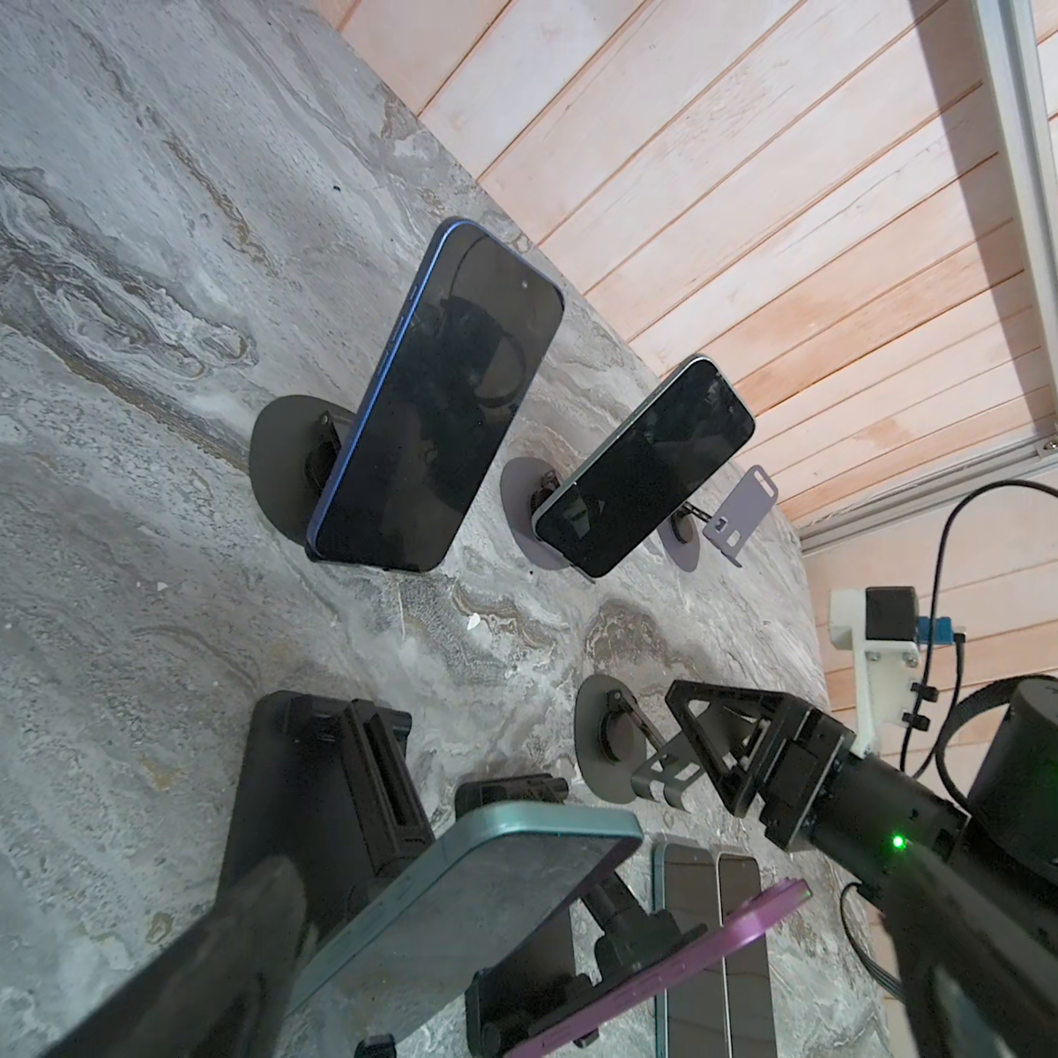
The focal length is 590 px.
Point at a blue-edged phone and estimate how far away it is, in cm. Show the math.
Location: (482, 310)
Edges: (369, 564), (509, 250)
Span in the image = √((509 - 369)² + (564 - 250)²) = 344 px
Real span ≈ 14.0 cm
Distance = focal length · real span / span in the image = 590 · 14.0 / 344 = 24.0 cm
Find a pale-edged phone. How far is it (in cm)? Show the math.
Location: (689, 428)
Edges: (561, 555), (730, 386)
Span in the image = √((730 - 561)² + (555 - 386)²) = 239 px
Real span ≈ 13.9 cm
Distance = focal length · real span / span in the image = 590 · 13.9 / 239 = 34.3 cm
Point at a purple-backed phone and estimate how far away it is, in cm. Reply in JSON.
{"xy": [764, 909], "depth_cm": 21.7}
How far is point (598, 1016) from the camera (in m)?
0.233
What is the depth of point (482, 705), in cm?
33.4
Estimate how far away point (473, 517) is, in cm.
37.4
